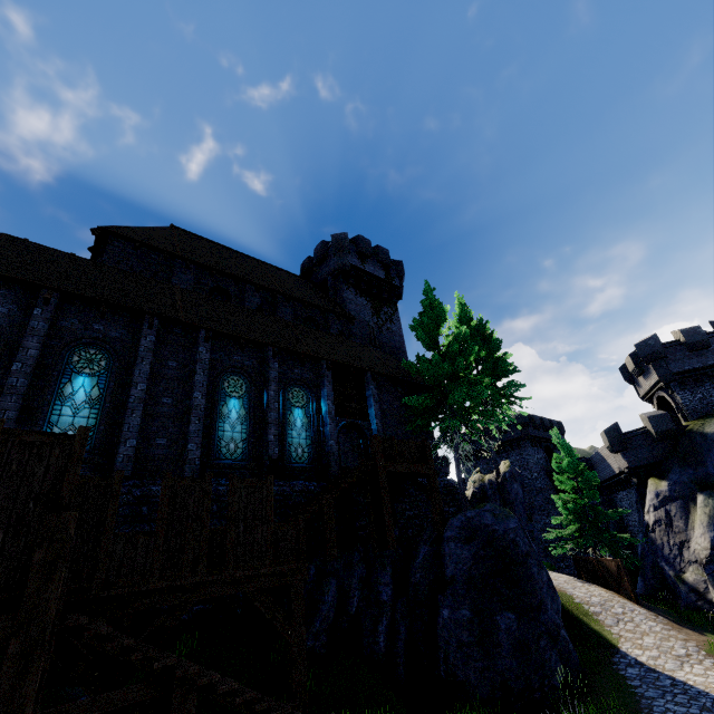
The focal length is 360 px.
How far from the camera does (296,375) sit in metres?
17.2

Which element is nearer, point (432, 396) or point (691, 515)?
point (432, 396)

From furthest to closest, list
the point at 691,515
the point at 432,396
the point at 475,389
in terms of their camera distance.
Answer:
1. the point at 691,515
2. the point at 432,396
3. the point at 475,389

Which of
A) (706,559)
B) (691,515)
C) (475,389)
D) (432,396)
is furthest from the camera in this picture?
(691,515)

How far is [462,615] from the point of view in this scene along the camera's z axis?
12703mm

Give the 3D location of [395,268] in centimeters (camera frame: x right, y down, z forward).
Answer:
(352, -812, 3269)

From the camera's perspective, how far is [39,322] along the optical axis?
11.2 m

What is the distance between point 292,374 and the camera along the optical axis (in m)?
17.0

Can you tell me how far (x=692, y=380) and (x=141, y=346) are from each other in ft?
118

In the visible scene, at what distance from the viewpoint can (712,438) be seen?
23.5m

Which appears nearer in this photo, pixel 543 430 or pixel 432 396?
pixel 432 396

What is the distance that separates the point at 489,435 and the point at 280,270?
762 inches

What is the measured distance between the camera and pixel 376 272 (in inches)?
1195

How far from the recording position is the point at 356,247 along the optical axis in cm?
3014

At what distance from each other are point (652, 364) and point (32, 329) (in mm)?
37631

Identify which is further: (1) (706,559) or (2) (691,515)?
(2) (691,515)

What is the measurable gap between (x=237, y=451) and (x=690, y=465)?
2874 centimetres

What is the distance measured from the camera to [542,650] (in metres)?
12.5

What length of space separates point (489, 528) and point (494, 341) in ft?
43.1

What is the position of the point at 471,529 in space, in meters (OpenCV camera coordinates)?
(4.43, 6.68, 13.84)

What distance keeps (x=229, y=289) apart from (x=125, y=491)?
12715 mm

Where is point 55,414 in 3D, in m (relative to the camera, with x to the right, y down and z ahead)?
(-9.16, 1.74, 10.84)

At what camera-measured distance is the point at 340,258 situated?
2845 centimetres
